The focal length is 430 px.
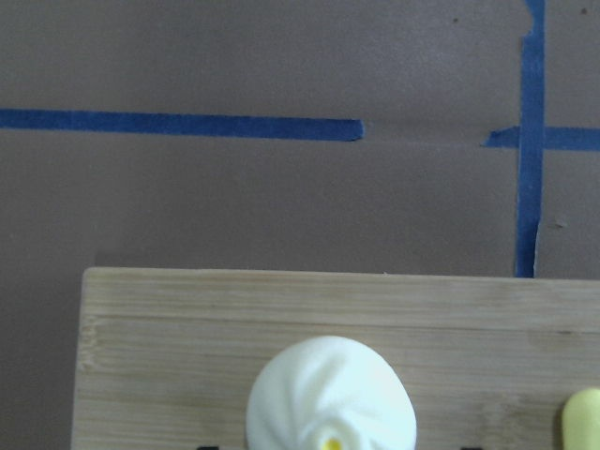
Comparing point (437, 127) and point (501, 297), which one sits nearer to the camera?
point (501, 297)

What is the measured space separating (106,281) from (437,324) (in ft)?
0.446

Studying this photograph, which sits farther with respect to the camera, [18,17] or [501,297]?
[18,17]

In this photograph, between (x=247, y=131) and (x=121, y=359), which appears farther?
(x=247, y=131)

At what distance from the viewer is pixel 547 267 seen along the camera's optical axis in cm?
18.1

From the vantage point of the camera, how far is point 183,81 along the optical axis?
20.4 cm

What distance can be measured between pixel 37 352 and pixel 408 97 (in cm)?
20.4

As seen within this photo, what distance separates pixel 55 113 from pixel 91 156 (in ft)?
0.094

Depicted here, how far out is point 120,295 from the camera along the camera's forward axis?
18.1cm

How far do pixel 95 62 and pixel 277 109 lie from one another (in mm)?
92

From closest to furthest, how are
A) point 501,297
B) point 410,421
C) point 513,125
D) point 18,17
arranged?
1. point 410,421
2. point 501,297
3. point 513,125
4. point 18,17

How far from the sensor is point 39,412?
19.5 centimetres

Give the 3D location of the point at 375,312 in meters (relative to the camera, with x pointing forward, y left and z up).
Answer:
(0.170, -0.029, -0.035)

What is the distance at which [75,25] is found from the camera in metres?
0.211

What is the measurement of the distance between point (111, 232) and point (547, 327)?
0.188 metres

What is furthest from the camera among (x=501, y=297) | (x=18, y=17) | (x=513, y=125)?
(x=18, y=17)

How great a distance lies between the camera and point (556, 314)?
0.537 feet

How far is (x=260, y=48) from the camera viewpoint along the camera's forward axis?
202 mm

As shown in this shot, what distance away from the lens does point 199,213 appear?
19.7 cm

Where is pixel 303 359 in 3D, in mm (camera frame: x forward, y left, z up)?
(148, -1, -46)

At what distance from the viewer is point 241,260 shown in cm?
19.3

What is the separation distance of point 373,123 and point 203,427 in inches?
5.73

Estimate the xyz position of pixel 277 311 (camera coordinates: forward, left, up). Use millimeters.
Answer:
(174, 9, -35)
